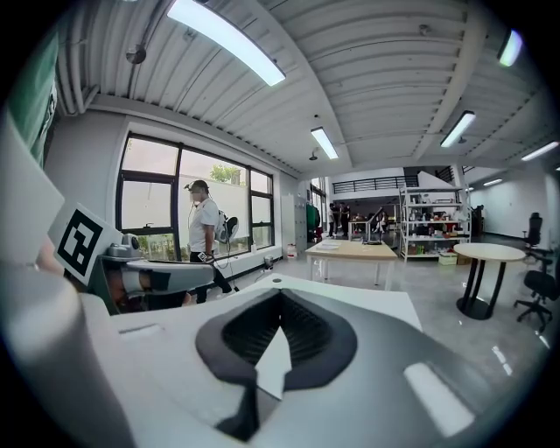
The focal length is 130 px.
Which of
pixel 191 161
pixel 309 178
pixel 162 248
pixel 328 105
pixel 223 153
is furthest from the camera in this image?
pixel 309 178

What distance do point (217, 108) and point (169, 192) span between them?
5.016 ft

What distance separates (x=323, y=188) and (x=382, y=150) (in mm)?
2839

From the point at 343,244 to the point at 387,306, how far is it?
1432mm

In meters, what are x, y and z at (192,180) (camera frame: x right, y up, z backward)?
(-1.611, 0.784, -2.074)

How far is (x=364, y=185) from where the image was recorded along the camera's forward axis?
446.2cm

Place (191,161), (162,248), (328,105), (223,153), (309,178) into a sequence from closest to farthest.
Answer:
(328,105) < (162,248) < (191,161) < (223,153) < (309,178)

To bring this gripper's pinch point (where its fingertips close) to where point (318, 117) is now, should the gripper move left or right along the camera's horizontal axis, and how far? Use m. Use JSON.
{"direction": "right", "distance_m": 0.644}

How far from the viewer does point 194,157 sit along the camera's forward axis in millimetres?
2090

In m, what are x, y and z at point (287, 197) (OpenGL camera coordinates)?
(0.188, 0.716, -3.519)

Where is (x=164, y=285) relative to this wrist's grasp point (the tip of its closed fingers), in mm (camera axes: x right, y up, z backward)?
(-118, -14, -1)

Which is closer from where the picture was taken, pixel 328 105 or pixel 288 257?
pixel 328 105

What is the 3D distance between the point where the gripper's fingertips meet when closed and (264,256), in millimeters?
3230

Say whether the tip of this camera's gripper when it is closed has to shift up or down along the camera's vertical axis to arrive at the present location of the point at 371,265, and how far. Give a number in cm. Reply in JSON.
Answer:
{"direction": "down", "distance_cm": 91.7}

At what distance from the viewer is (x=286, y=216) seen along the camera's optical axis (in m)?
3.582

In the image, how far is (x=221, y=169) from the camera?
2600 millimetres

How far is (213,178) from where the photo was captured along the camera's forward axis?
2466 millimetres

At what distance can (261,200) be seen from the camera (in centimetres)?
353.9

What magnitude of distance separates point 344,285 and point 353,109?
2879 millimetres

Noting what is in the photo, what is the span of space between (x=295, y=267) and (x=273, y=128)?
2986mm

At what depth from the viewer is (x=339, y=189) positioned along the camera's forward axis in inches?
199.44

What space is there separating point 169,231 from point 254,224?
195.4 centimetres

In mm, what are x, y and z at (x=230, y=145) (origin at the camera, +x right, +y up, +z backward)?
(-995, 1556, -2308)

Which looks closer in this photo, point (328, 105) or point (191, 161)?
point (328, 105)

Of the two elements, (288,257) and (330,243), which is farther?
(288,257)

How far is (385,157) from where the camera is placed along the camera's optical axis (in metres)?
2.901

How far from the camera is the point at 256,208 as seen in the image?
343.4 cm
